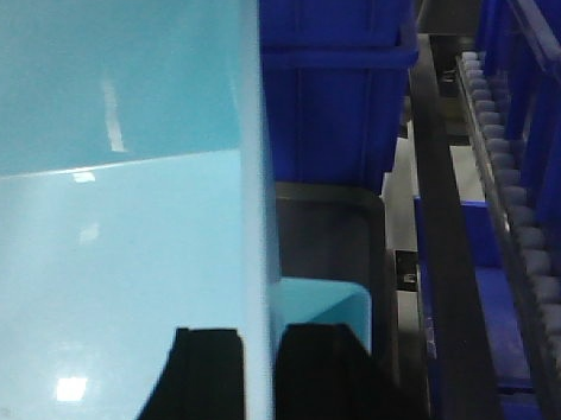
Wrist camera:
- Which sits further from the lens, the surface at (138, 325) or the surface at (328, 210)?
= surface at (328, 210)
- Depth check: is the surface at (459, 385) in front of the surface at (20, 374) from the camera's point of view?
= no
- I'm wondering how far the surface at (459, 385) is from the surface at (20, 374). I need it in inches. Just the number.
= 13.8
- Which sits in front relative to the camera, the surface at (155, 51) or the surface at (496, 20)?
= surface at (155, 51)
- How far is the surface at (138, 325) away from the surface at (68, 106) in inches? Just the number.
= 3.5
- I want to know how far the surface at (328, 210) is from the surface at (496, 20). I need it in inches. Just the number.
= 14.6
